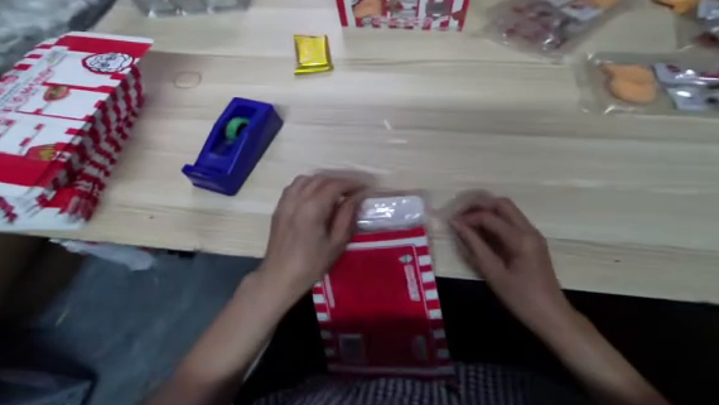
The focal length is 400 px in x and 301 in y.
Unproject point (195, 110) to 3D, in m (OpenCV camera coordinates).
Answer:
(-0.250, -0.180, 0.571)

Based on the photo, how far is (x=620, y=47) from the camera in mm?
549

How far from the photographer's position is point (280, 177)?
1.744 ft

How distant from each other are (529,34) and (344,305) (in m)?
0.55

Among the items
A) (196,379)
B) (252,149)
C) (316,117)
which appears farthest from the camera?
(316,117)

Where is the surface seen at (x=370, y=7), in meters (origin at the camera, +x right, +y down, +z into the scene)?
(0.021, -0.398, 0.539)

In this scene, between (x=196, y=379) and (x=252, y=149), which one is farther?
(x=252, y=149)

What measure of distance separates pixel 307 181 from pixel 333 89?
244 millimetres

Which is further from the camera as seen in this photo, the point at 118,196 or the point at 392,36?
the point at 392,36

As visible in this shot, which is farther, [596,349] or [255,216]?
[255,216]

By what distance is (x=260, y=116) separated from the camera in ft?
1.59

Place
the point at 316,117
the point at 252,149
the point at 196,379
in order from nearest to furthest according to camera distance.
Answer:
the point at 196,379 → the point at 252,149 → the point at 316,117

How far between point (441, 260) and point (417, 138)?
191 mm

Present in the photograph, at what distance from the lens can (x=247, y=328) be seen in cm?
37.4

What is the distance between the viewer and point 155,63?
601 mm

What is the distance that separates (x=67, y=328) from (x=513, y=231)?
1.26 m

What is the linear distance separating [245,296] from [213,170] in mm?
187

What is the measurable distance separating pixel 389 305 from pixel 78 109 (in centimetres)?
43.2

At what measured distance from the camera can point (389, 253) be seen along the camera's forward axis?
1.467 ft

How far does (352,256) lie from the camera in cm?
45.4

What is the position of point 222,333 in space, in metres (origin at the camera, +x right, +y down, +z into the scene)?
(-0.112, 0.131, 0.377)

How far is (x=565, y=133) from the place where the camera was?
50.7cm

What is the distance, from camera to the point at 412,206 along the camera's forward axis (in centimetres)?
44.8
